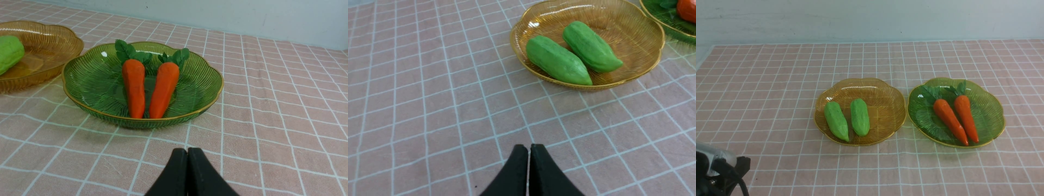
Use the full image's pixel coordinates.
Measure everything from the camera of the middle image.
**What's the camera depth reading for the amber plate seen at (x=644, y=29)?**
0.426 metres

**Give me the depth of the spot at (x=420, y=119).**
0.374 metres

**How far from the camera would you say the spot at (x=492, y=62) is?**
0.439 metres

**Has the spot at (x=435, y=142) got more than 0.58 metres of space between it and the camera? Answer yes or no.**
no

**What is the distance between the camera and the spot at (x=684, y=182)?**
0.280 metres

